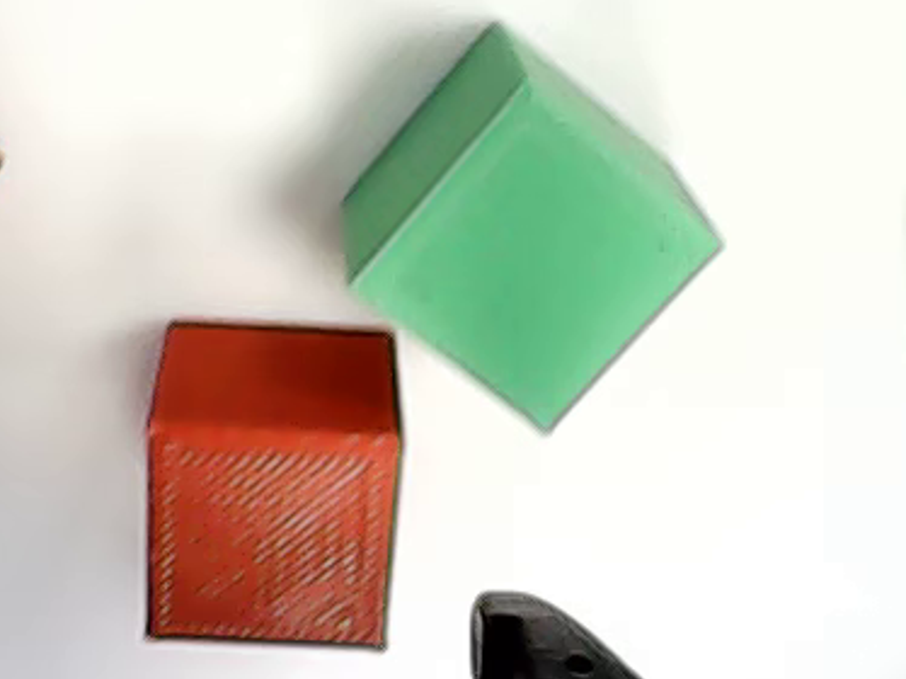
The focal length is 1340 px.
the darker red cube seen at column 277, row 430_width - 2.0 cm.
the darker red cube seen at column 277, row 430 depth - 10.9 cm.
